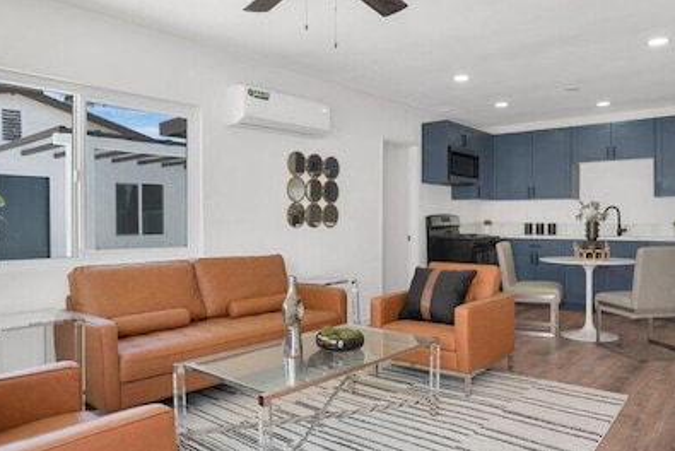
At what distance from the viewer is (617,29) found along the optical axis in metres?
3.82

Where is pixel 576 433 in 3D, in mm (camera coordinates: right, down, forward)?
(1296, 1125, 2836)

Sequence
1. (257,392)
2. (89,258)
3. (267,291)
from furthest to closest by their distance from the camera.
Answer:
(267,291), (89,258), (257,392)

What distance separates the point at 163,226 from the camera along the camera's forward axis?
4.11 metres

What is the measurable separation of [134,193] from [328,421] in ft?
7.30

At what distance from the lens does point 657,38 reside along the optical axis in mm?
3989

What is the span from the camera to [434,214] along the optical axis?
695 cm

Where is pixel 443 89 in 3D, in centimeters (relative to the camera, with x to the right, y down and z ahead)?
(114, -146, 565)

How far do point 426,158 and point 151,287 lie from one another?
412 cm

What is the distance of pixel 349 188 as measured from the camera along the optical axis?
5.63 metres

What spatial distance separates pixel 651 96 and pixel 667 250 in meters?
2.28

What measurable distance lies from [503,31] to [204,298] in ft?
9.72

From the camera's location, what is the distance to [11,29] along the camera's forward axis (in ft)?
10.4

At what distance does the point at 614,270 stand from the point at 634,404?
3612 millimetres

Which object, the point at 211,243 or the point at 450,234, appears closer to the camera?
the point at 211,243

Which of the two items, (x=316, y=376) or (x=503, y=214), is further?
(x=503, y=214)

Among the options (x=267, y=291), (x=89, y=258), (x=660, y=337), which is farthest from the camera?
(x=660, y=337)

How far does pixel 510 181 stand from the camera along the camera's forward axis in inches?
297

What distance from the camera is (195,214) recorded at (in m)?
4.24

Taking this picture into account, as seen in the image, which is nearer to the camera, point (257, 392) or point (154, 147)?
point (257, 392)

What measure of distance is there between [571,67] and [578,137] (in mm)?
2434

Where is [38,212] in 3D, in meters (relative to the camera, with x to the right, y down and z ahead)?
(-1.99, -0.08, 3.48)

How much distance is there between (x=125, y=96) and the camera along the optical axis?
3841mm
